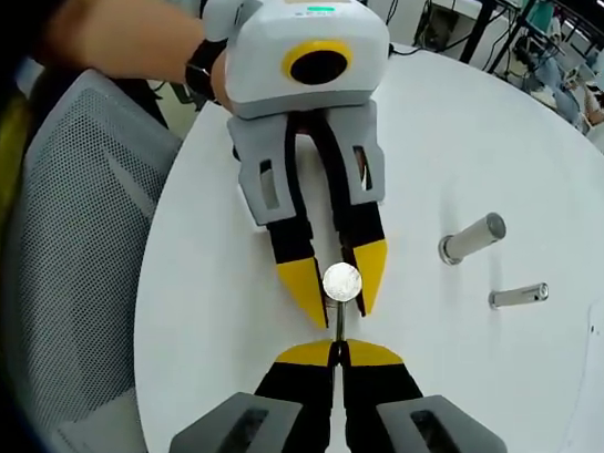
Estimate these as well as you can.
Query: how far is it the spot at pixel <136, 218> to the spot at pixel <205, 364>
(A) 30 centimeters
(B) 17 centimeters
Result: (B) 17 centimeters
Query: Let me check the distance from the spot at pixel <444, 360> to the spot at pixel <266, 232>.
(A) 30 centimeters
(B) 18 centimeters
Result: (B) 18 centimeters
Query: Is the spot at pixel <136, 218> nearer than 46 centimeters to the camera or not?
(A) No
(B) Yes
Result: (B) Yes
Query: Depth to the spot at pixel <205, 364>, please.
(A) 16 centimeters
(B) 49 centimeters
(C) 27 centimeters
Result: (A) 16 centimeters
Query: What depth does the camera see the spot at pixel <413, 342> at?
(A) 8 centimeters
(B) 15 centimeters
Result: (B) 15 centimeters
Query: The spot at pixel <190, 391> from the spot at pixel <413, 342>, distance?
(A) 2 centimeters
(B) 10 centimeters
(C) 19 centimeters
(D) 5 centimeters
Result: (C) 19 centimeters
